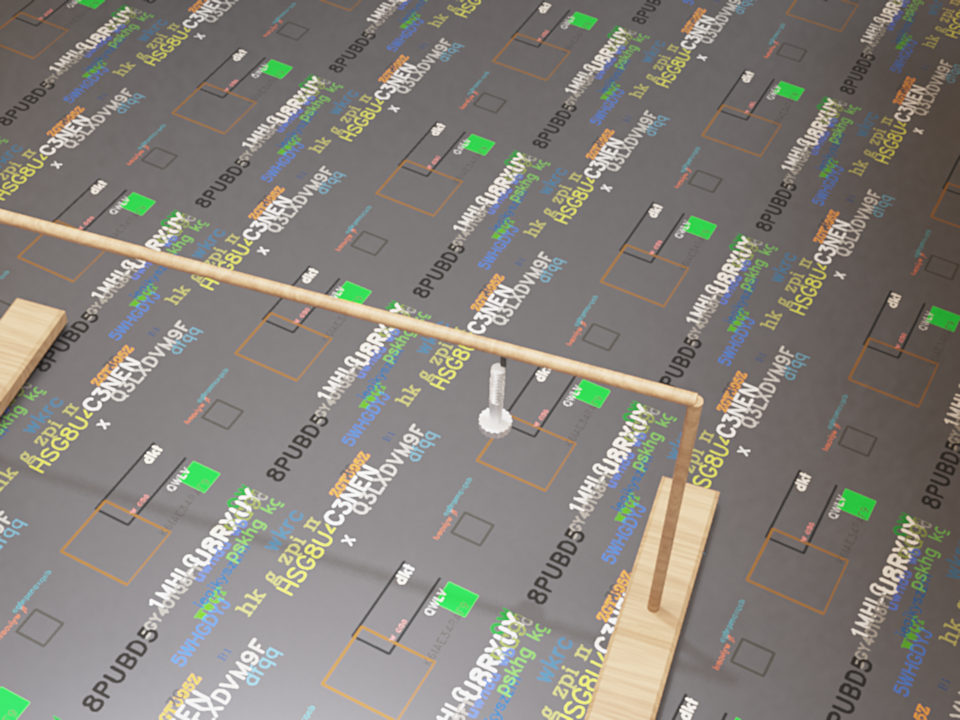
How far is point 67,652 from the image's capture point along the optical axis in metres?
0.730

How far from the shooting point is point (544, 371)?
0.857m

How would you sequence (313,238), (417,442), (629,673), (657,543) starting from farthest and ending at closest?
1. (313,238)
2. (417,442)
3. (657,543)
4. (629,673)

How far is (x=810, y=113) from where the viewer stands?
1013 millimetres

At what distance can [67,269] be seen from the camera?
35.36 inches

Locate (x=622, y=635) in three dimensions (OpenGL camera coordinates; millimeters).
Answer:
(67, -130, -731)

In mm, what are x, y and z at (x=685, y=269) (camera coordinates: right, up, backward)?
(121, 53, -913)

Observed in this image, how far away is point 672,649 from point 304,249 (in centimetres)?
33.5

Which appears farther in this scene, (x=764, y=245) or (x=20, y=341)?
(x=764, y=245)

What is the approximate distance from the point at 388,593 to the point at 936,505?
28.7 centimetres

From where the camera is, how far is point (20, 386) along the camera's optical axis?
83.5 centimetres

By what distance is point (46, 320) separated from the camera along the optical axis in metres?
0.855

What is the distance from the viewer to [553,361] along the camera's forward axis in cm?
63.7

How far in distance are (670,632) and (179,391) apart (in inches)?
11.63

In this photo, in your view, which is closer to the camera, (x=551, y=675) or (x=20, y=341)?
(x=551, y=675)

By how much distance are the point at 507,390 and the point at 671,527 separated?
18.2 centimetres

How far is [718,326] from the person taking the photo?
88.3 cm
